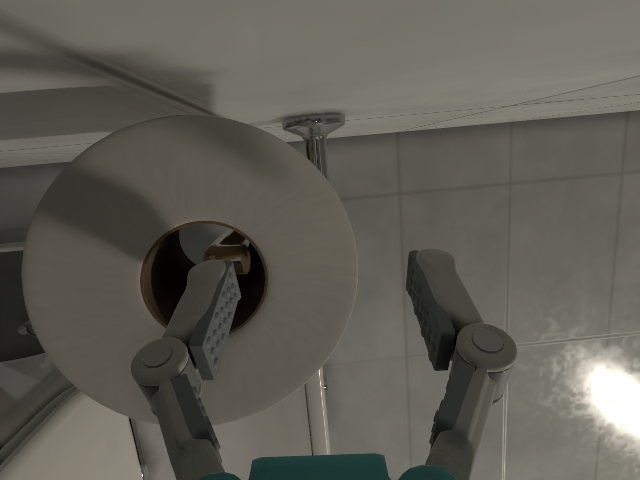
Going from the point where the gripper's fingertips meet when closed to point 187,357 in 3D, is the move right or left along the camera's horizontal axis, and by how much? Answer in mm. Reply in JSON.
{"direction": "left", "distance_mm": 32}

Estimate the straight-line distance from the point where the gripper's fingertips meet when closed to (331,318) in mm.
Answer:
31

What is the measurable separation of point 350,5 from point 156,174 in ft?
0.263

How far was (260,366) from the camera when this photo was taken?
0.142 m

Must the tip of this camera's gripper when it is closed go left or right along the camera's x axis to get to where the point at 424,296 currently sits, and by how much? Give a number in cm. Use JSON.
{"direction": "right", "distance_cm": 2.8}

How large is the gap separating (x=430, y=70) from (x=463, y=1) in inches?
2.90

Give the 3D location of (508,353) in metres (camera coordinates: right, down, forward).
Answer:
(0.041, 0.025, 0.084)

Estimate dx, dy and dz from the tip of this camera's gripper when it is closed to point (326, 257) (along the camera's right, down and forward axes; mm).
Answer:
(2, -8, 21)

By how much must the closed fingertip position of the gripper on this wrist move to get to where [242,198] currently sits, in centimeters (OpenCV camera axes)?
(-2.7, -2.8, 1.1)

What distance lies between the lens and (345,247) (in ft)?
0.465

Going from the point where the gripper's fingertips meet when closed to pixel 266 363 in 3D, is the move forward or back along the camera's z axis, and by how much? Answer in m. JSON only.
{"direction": "forward", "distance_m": 0.023}

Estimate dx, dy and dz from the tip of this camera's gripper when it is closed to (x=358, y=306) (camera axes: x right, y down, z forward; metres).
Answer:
(0.090, 0.142, 0.776)

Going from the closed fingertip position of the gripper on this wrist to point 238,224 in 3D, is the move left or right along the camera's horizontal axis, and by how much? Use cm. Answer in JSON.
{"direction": "left", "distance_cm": 2.8}

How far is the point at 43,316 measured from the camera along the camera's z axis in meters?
0.122

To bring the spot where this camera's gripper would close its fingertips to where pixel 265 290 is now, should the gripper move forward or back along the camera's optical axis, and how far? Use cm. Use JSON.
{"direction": "forward", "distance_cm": 1.9}

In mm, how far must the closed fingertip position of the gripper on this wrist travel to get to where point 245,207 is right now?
38

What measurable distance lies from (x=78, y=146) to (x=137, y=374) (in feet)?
1.240

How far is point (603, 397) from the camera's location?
0.978m

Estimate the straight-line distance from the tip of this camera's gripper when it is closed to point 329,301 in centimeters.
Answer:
2.6

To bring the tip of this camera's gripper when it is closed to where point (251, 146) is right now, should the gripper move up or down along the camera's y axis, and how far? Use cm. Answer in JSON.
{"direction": "up", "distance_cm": 4.5}
